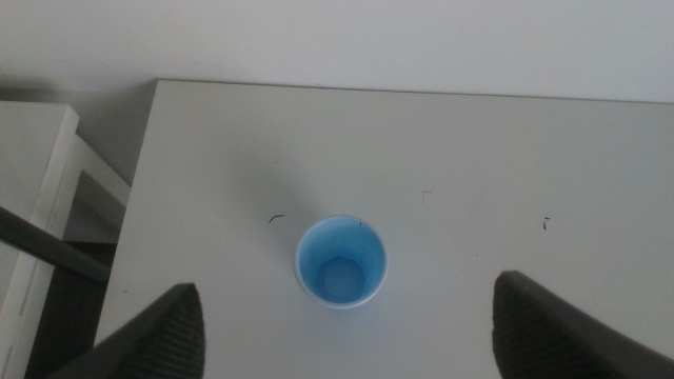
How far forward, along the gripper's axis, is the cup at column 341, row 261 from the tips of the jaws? 29.2 cm
